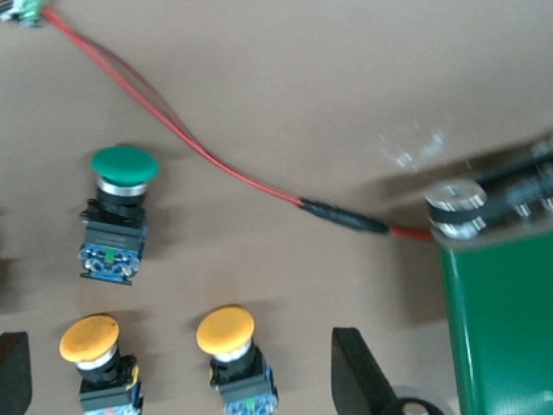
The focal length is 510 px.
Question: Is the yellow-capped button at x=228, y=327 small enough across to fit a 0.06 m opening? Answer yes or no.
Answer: Yes.

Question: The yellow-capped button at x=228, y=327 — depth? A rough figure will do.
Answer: Approx. 13 in.

